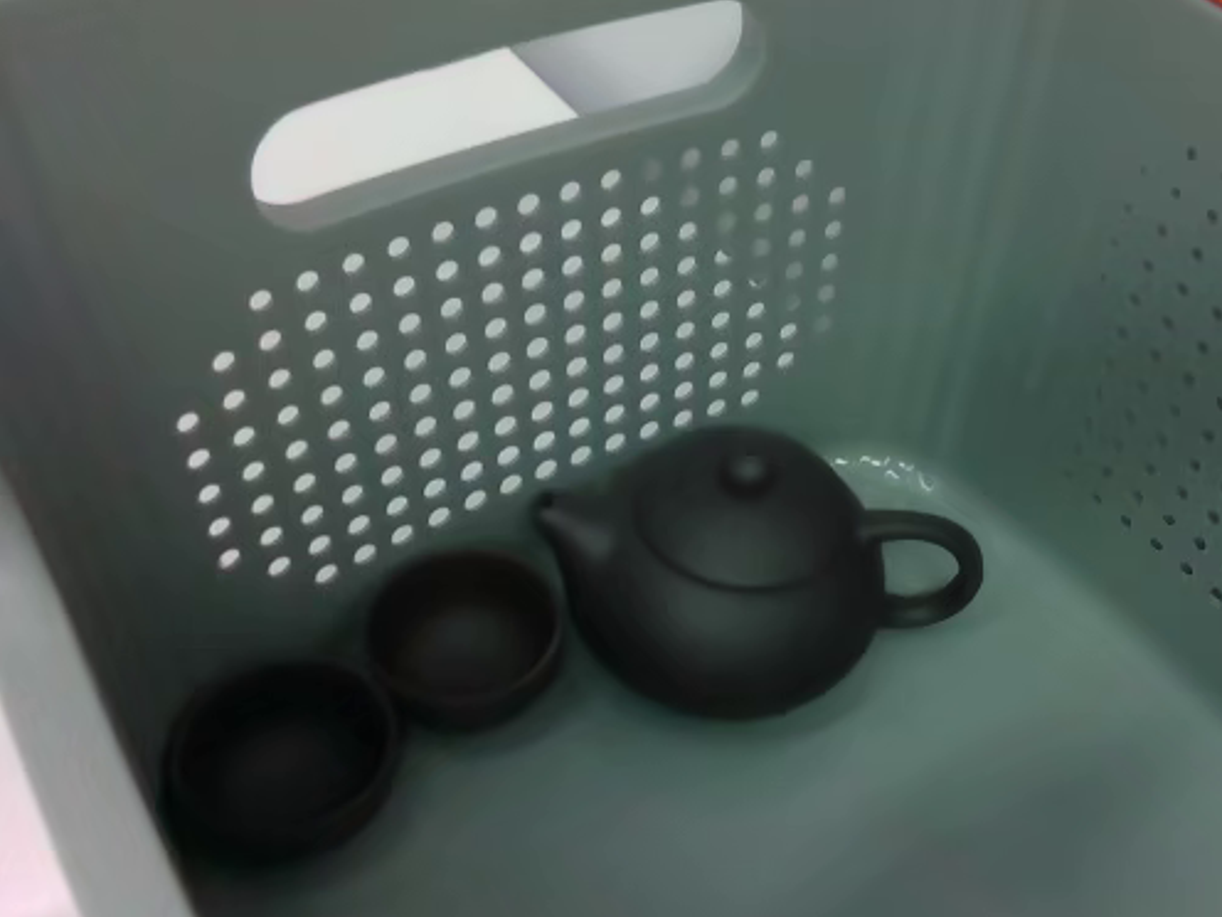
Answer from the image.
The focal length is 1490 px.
gripper aperture needed for the dark teapot?
Answer:
82 mm
how far away is the grey storage bin from the camera in this shot
Answer:
386 mm
Measure the straight-line distance from the grey storage bin at (x=1008, y=225) to the dark teapot at (x=723, y=568).
Answer:
118 mm
